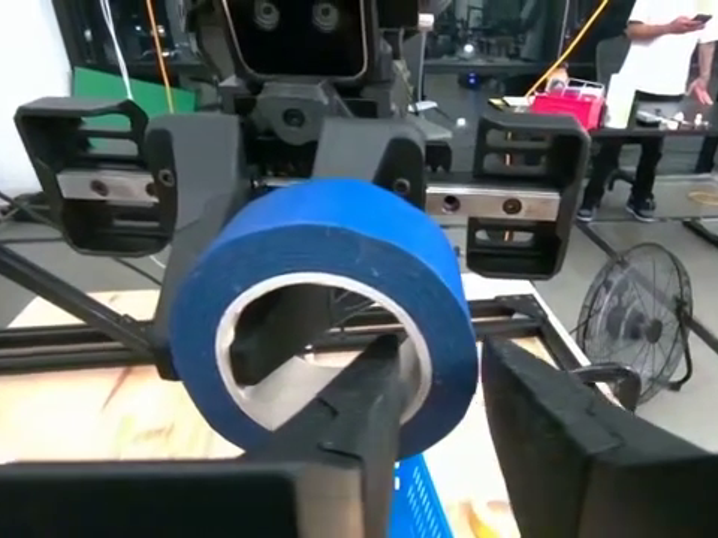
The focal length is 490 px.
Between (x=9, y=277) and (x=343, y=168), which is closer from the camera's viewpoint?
(x=343, y=168)

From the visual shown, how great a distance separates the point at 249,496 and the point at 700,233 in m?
3.801

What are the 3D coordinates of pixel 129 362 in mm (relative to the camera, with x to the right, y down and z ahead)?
(-286, 117, 627)

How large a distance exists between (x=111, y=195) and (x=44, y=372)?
552 mm

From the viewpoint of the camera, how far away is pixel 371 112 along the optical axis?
17.7 cm

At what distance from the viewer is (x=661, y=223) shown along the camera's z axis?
3248mm

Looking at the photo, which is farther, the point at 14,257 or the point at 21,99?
the point at 21,99

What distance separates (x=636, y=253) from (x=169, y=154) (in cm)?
174.4

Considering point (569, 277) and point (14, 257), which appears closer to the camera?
point (14, 257)

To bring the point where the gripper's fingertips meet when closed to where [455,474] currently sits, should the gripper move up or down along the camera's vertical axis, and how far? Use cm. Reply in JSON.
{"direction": "down", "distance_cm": 18.2}

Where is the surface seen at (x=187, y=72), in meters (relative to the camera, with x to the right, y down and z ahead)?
(-1.137, -1.314, 3.321)

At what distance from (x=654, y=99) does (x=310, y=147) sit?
2924 millimetres

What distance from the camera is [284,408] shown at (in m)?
0.106

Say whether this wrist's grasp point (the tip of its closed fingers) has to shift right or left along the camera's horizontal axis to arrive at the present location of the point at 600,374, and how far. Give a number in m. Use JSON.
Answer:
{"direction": "right", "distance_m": 0.260}

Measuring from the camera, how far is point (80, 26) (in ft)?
10.783

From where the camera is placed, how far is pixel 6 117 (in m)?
3.117

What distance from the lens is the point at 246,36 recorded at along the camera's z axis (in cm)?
16.4

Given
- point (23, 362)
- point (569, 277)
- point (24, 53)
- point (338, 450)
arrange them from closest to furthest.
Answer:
point (338, 450) < point (23, 362) < point (569, 277) < point (24, 53)

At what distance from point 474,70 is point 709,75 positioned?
5.152ft

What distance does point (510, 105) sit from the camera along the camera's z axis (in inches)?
104.39

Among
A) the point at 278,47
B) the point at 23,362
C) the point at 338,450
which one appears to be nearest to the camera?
the point at 338,450

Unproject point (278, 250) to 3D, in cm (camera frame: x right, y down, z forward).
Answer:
(-1.4, -0.3, 8.9)

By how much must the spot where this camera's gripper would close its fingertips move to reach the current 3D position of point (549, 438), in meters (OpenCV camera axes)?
(0.008, 0.005, -0.041)

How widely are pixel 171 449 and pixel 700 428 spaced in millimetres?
1812

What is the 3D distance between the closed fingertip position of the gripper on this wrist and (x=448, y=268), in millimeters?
23

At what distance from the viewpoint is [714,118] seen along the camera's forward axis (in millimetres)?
2279

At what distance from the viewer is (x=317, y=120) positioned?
165mm
